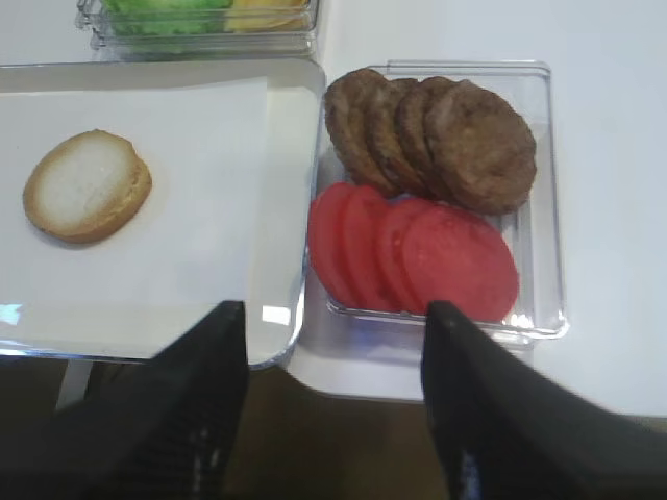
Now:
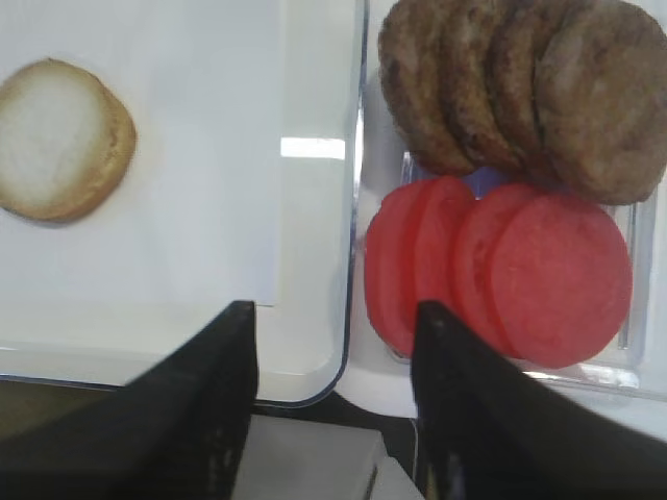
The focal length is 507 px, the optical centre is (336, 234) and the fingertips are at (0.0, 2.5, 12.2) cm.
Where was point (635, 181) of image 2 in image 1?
[502, 195]
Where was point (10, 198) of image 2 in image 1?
[47, 222]
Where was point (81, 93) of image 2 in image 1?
[115, 150]
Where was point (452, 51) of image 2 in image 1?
[371, 106]
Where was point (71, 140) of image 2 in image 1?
[102, 181]
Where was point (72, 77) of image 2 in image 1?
[110, 140]
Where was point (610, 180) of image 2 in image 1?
[482, 189]
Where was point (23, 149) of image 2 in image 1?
[64, 188]
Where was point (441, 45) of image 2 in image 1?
[365, 105]
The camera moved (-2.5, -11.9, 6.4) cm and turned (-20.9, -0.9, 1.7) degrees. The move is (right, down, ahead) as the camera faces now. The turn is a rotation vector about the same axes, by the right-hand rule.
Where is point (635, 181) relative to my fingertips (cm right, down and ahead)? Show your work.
Match in image 1: (502, 195)
Lens distortion: small
With the camera's turn undone = (502, 195) rotated by (20.9, 0.9, -1.7) degrees = (525, -12)
Parallax in y = -12 − 181 = -193 px
Pixels from centre = -12 − 234 = -246 px
Depth = (focal length × move down − pixels from centre × move ahead) ÷ parallax = (507 × (-11.9) − (-246) × 6.4) ÷ (-193) = (-6033.3 − (-1574.4)) ÷ (-193) = -4458.9 ÷ (-193) = 23.1 cm
Right of the camera ≈ 13.4 cm
Down from the camera ≈ -2.4 cm
From the fingertips = (right, down, depth) − fingertips = (13.4, -2.4, 23.1) − (0.0, 2.5, 12.2) = (13.4, -4.9, 10.9) cm
Between the fingers? no
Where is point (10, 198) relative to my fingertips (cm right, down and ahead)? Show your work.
Match in image 1: (47, 222)
Lens distortion: small
With the camera's turn undone = (47, 222) rotated by (20.9, 0.9, -1.7) degrees = (33, 37)
Parallax in y = 37 − 198 = -161 px
Pixels from centre = 37 − 234 = -197 px
Depth = (focal length × move down − pixels from centre × move ahead) ÷ parallax = (507 × (-11.9) − (-197) × 6.4) ÷ (-161) = (-6033.3 − (-1260.8)) ÷ (-161) = -4772.5 ÷ (-161) = 29.6 cm
Right of the camera ≈ -18.8 cm
Down from the camera ≈ -2.1 cm
From the fingertips = (right, down, depth) − fingertips = (-18.8, -2.1, 29.6) − (0.0, 2.5, 12.2) = (-18.8, -4.6, 17.4) cm
Between the fingers? no
